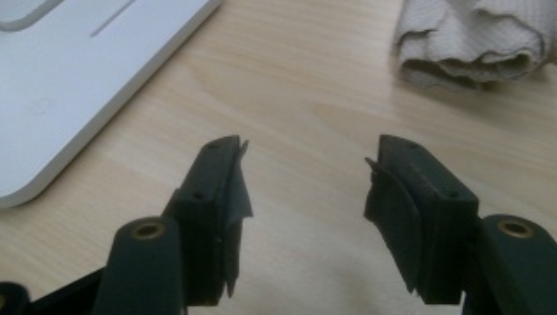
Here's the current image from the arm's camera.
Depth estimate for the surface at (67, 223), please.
15.5cm
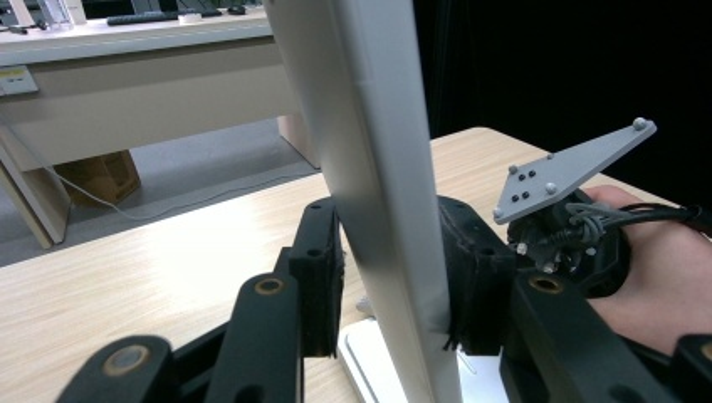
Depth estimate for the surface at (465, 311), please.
7.9cm
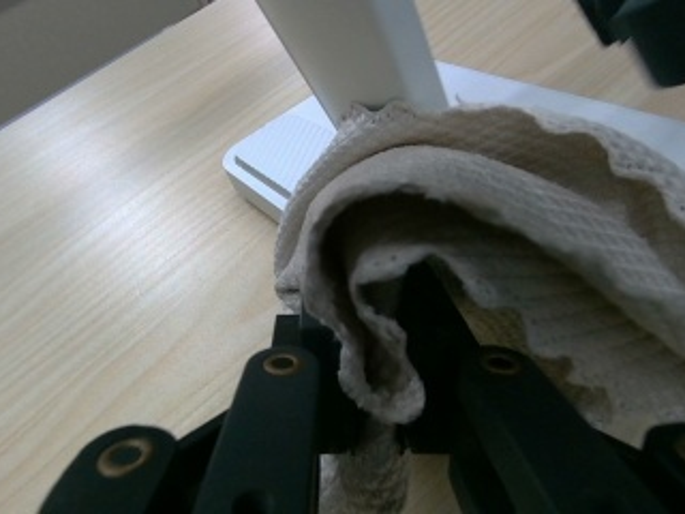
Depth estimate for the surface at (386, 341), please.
7.4cm
